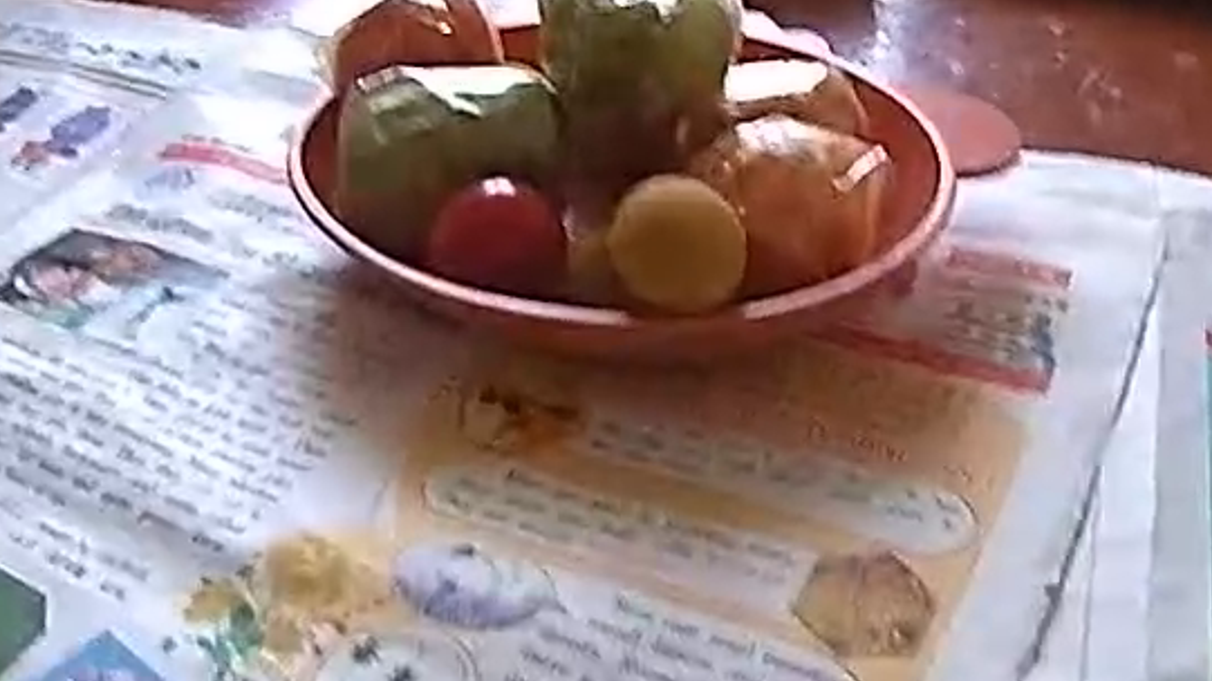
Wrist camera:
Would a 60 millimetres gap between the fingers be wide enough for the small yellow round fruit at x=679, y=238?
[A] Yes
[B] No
A

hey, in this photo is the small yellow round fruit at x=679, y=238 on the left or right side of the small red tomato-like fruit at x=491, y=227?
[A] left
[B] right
B

